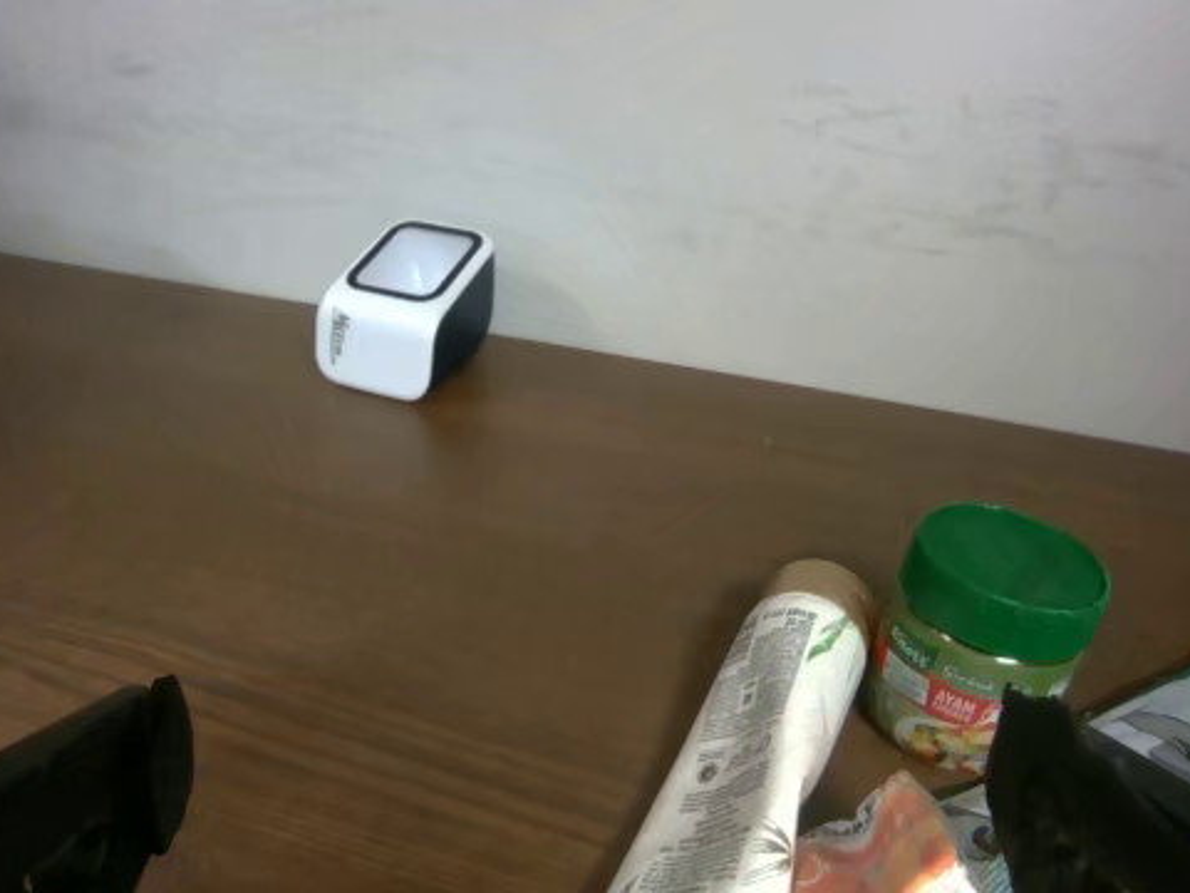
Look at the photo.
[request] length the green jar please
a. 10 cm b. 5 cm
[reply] a
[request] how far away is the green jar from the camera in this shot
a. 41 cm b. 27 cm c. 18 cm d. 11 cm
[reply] b
